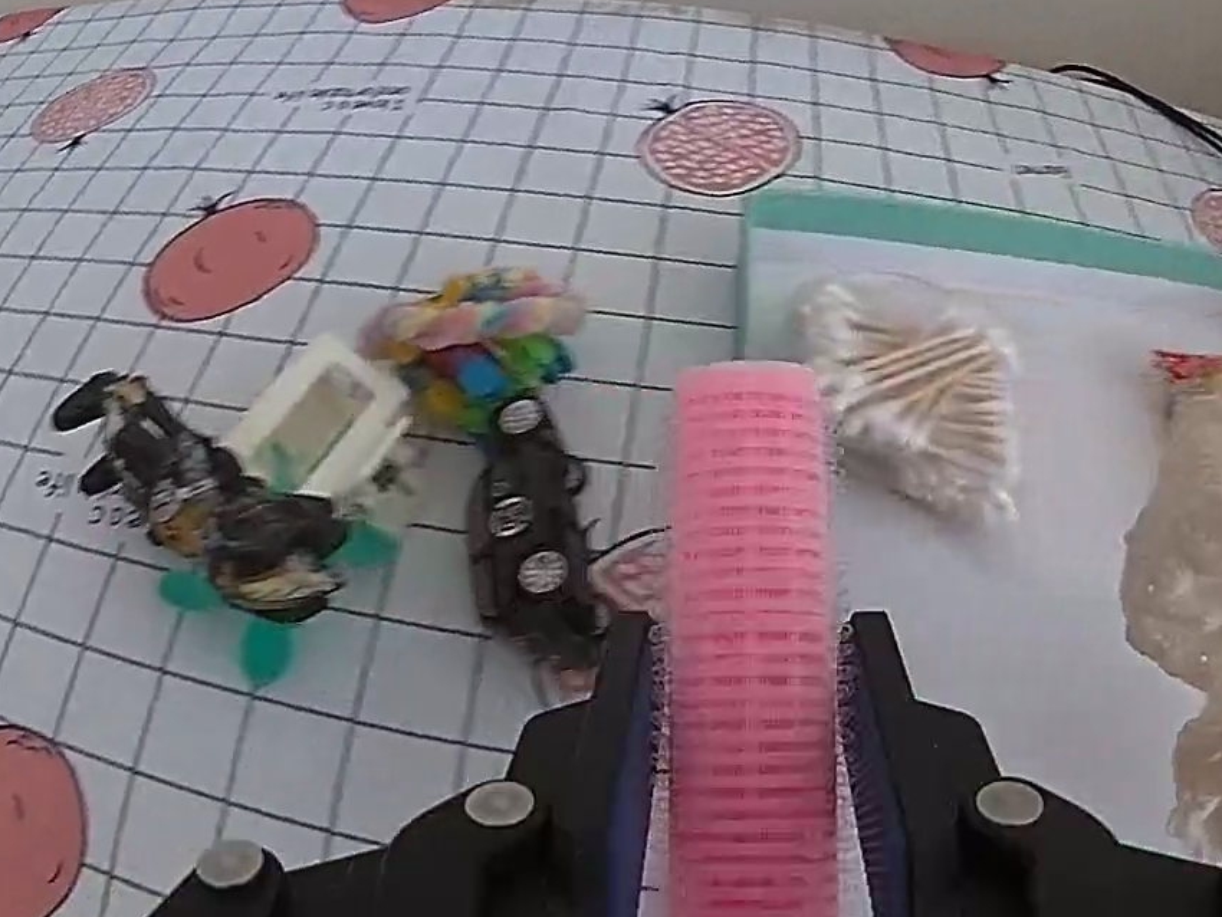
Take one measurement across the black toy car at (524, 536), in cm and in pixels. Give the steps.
Physical size ≈ 2.9 cm
Opposite edges: (467, 544), (582, 529)
Size in pixels = √((582 - 467)² + (544 - 529)²) = 116 px
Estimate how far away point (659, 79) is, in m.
0.383
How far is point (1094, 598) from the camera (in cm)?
23.8
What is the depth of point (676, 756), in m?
0.106
